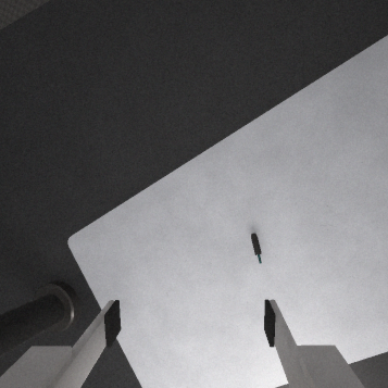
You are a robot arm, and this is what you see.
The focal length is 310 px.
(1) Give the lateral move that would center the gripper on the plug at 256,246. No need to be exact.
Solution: 7 centimetres to the right
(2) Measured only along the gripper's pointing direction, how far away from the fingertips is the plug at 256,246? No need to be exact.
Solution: about 28 centimetres
